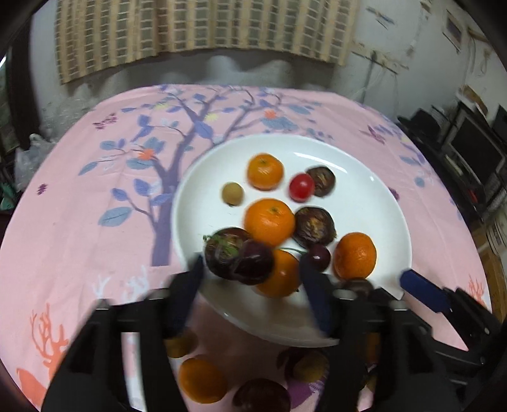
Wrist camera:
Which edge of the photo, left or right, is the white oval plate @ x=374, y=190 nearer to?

right

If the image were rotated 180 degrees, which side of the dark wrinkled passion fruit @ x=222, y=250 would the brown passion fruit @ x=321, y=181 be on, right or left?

left

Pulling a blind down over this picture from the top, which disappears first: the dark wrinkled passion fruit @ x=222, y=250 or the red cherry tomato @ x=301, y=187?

the red cherry tomato

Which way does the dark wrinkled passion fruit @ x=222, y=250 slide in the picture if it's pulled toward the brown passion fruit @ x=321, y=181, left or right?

right

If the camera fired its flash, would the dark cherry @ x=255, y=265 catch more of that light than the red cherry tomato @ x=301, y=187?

yes

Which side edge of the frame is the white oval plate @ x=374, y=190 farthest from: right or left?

left

